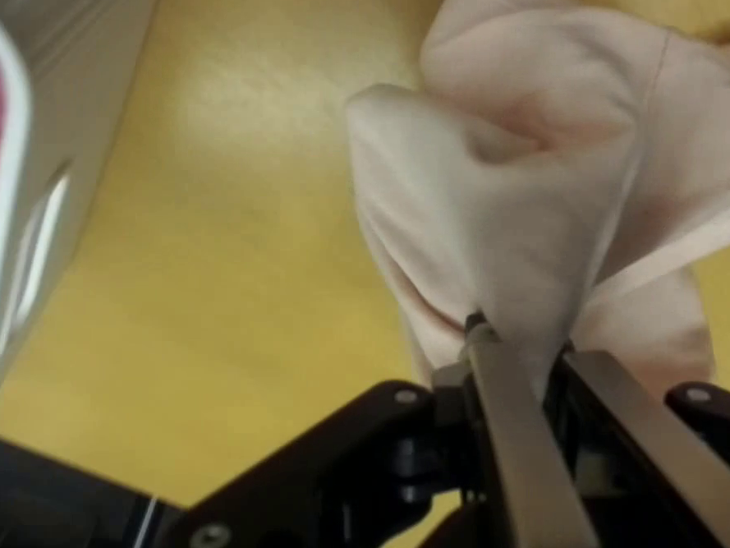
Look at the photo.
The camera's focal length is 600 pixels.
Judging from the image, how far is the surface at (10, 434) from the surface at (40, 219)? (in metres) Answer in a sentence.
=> The straight-line distance between the surface at (10, 434) and the surface at (40, 219) is 0.454 m.
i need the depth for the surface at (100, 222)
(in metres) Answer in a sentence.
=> Looking through the camera, the surface at (100, 222) is about 0.396 m away.
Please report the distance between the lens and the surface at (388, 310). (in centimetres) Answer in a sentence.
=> The surface at (388, 310) lies at roughly 42.6 cm from the camera.
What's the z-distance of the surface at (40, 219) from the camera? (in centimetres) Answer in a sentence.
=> The distance between the lens and the surface at (40, 219) is 23.7 cm.
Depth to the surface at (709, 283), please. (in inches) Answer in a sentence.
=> The range from the camera to the surface at (709, 283) is 15.1 in.
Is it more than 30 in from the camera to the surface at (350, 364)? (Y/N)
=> N
